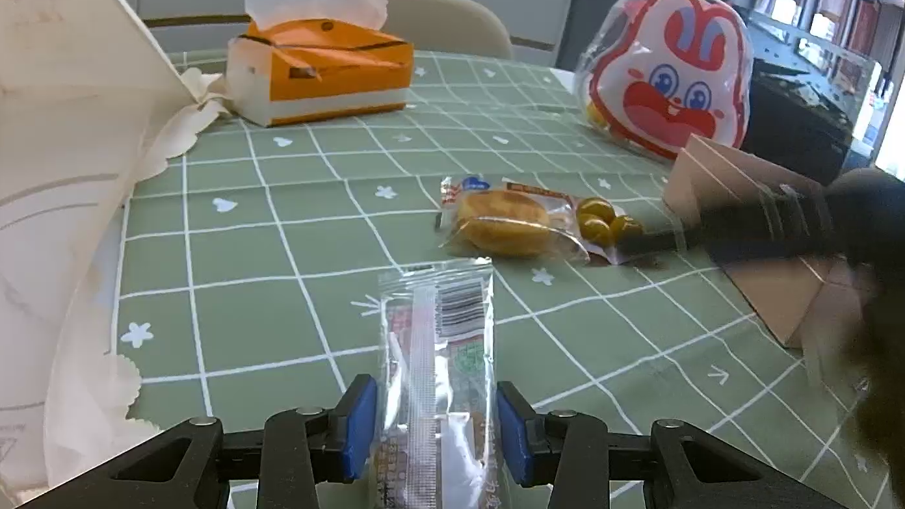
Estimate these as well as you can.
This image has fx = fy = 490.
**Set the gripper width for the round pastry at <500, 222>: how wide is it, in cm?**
~5.3 centimeters.

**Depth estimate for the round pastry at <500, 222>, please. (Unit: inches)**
~10.2 inches.

